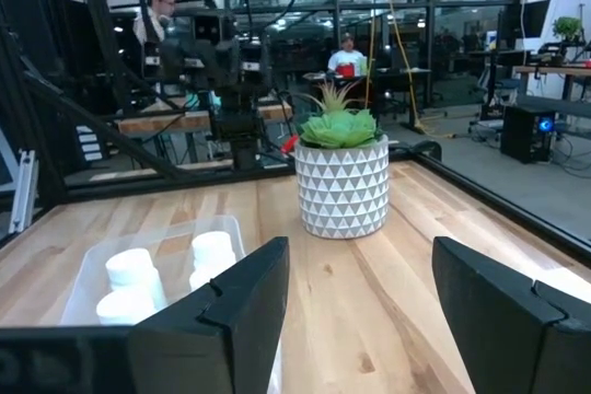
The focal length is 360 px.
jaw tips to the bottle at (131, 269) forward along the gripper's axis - 14 cm
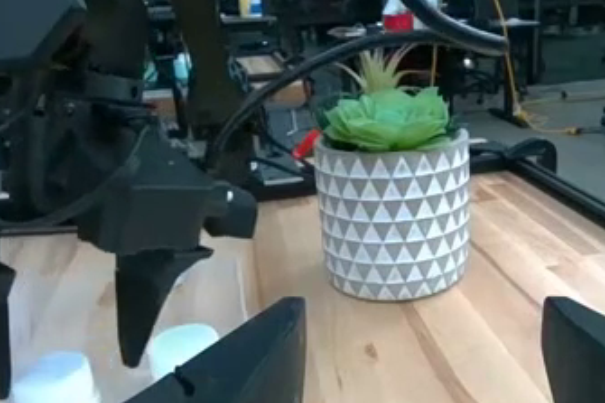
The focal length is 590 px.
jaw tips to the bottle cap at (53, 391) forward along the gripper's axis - 13 cm
